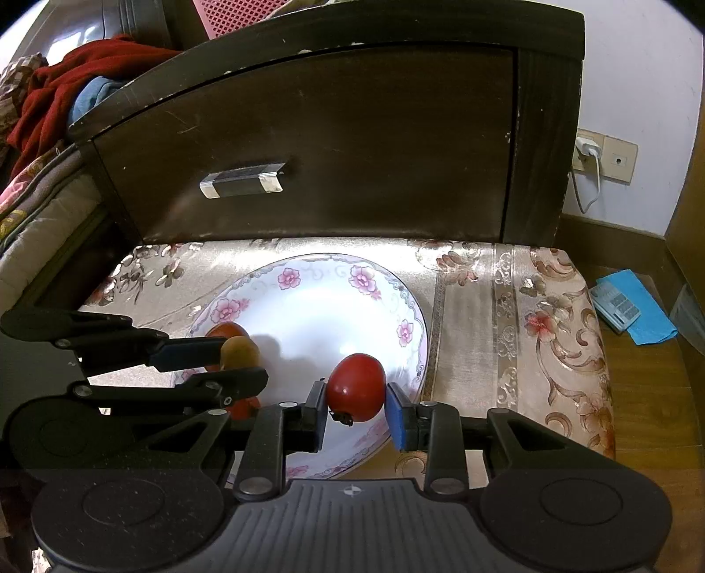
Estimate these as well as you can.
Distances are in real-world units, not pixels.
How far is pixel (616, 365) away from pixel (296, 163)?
I get 598 mm.
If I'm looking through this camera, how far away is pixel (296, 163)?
Maybe 249 mm.
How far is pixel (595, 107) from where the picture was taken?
Pixel (595, 107) sits about 381 mm away.
